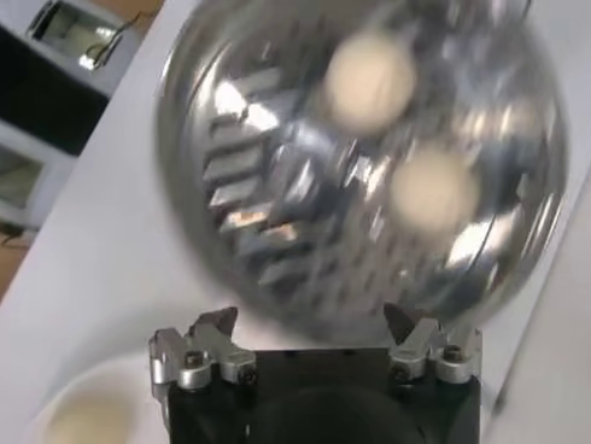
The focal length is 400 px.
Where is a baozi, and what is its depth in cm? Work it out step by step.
Pixel: (369, 76)
Edges: (330, 60), (408, 103)
Size in the image = sqrt((408 - 330)**2 + (103 - 60)**2) = 89 px
True size ~ 7.3 cm
Depth = focal length * true size / size in the image = 400 * 7.3 / 89 = 32.8 cm
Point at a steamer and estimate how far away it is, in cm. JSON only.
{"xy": [276, 181], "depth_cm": 33.8}
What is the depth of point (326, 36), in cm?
35.0
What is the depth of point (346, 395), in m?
0.132
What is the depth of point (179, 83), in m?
0.284
